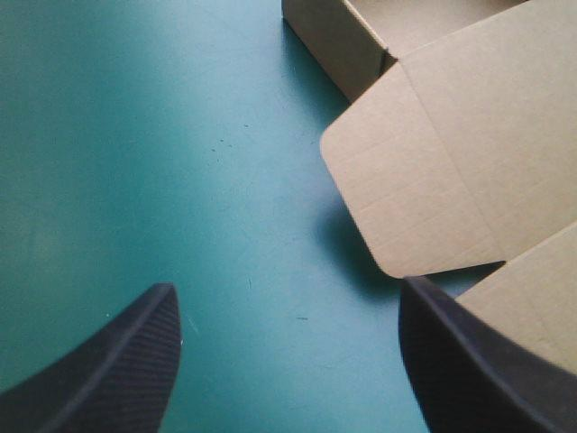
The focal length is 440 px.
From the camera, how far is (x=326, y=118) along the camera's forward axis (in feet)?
1.43

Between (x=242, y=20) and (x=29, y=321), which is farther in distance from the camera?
(x=242, y=20)

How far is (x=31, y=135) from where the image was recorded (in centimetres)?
42.9

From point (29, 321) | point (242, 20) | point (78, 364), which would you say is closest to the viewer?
point (78, 364)

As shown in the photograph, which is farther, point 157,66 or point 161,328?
point 157,66

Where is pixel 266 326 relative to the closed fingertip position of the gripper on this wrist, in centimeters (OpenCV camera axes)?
(-1.6, 7.1, 22.6)

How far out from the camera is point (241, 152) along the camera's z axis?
0.42 meters

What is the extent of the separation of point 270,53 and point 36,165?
25.3 centimetres

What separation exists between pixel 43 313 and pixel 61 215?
84mm

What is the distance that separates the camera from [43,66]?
1.532ft

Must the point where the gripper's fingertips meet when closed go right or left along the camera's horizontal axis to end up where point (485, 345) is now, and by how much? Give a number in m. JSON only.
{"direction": "right", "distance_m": 0.035}

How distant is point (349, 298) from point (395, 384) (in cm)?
6.9

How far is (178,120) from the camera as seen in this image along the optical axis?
43.6cm

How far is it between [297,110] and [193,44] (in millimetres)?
141

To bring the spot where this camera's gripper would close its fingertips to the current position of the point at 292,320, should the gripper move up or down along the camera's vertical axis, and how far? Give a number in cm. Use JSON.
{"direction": "down", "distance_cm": 6.7}

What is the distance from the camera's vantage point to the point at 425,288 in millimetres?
107

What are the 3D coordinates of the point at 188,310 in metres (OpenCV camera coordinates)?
(-0.076, 0.092, 0.352)

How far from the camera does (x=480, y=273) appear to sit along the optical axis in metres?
0.36

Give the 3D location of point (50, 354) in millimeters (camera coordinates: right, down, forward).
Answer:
(-176, 120, 337)

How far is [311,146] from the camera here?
42.1 centimetres

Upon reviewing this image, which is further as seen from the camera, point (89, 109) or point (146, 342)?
point (89, 109)

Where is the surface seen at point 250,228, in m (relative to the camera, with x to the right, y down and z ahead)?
(-0.030, 0.030, 0.383)

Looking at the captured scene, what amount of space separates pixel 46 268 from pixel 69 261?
0.02 m

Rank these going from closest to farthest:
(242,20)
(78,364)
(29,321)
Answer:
(78,364) < (29,321) < (242,20)

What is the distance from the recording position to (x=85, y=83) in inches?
17.95

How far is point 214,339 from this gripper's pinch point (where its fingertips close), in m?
0.24

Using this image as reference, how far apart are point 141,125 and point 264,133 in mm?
120
